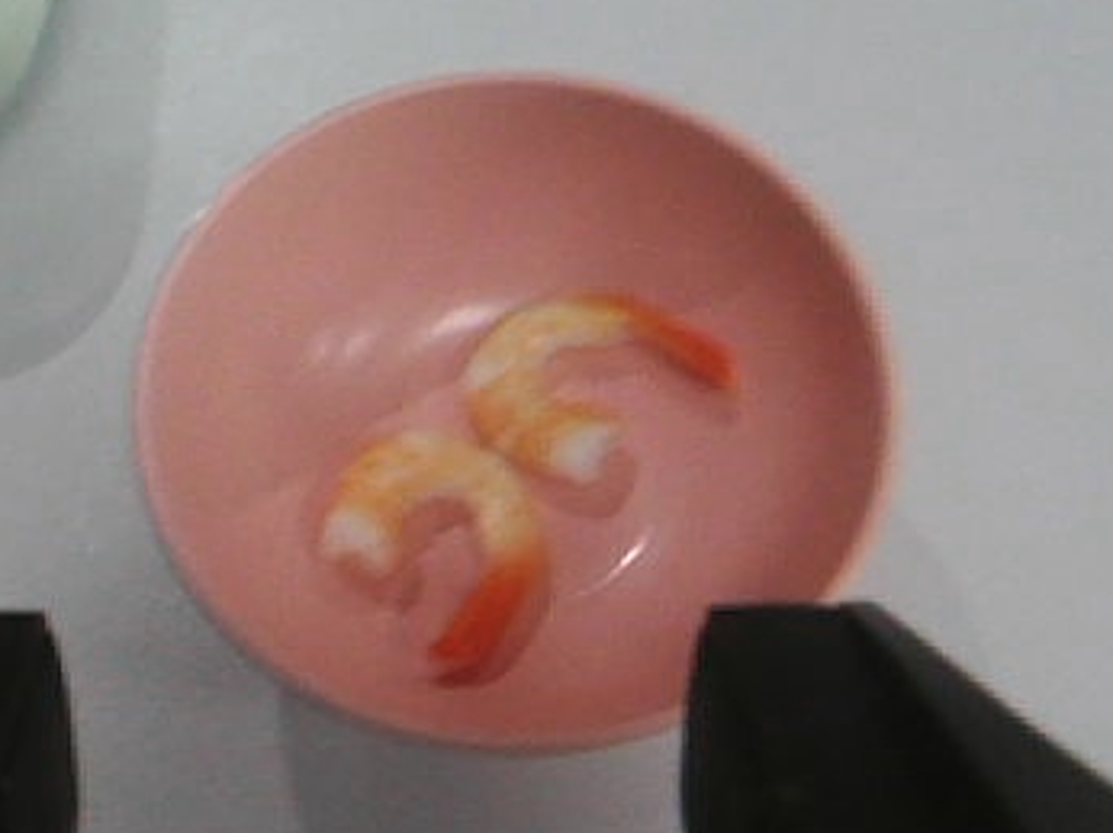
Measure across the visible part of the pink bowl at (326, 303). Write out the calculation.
True span ≈ 13.4 cm
Opposite edges: (233, 635), (782, 178)
Span in pixels = sqrt((782 - 233)^2 + (635 - 178)^2) = 714 px
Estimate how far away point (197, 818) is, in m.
0.32
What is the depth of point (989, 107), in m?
0.37
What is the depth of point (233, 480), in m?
0.31
